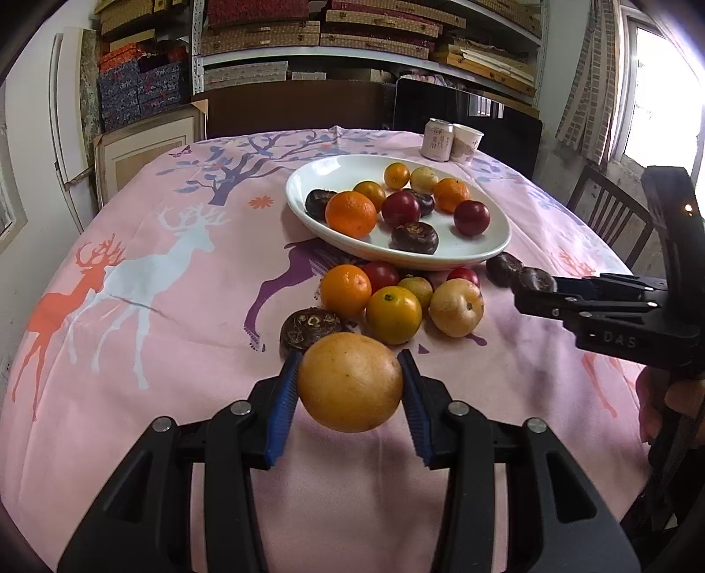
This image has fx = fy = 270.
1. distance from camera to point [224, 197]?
Estimated at 31.7 cm.
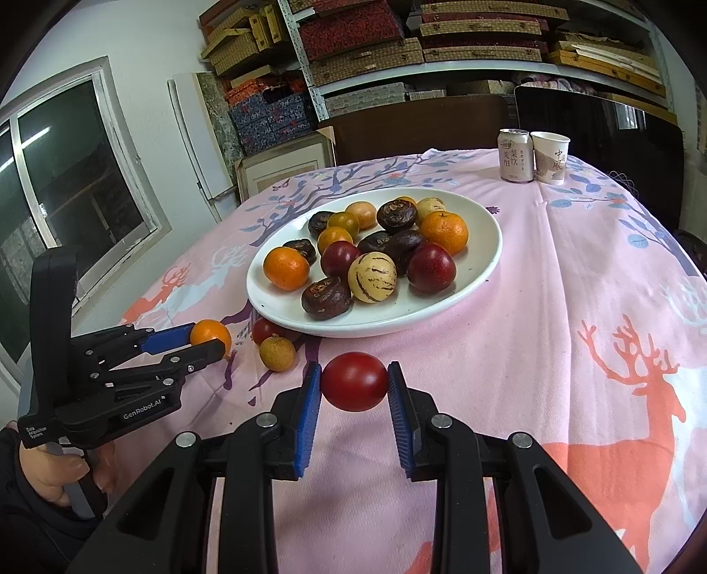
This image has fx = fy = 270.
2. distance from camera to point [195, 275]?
Estimated at 38.1 cm.
